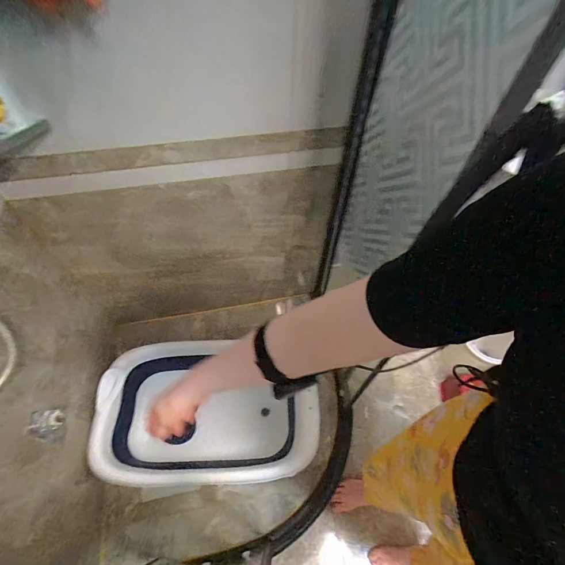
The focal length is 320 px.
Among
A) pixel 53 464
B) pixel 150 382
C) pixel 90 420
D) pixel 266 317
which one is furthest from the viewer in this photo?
pixel 266 317

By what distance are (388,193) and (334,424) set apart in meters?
0.98

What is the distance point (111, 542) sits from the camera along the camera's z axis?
1.11 m

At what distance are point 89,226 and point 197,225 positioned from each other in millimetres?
343

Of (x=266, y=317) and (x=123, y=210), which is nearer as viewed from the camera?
(x=123, y=210)

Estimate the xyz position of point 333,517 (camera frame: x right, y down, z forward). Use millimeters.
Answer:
(184, 849, 1174)

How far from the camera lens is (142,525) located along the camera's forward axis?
117.7 centimetres

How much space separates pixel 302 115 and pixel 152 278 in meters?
0.84

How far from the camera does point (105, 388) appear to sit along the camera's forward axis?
1175 mm

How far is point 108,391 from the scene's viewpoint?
1.17 meters

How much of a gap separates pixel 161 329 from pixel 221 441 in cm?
55.2

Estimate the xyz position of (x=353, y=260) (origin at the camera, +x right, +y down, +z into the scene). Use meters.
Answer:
(0.227, -0.071, 1.039)

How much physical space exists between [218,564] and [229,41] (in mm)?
1444

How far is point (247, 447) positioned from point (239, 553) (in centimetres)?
32.7

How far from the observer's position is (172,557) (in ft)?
3.75

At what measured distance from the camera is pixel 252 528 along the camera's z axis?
113.4cm

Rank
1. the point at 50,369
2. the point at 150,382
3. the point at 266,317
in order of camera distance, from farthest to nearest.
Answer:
the point at 266,317 > the point at 150,382 > the point at 50,369

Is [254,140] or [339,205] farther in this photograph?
[339,205]

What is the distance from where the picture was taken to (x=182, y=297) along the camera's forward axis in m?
1.45

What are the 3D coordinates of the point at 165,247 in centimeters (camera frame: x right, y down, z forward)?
(-44.0, -13.1, 122.6)

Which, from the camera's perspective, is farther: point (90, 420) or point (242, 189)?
point (90, 420)

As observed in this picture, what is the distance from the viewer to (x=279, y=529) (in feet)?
3.76

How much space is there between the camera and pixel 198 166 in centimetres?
91.9
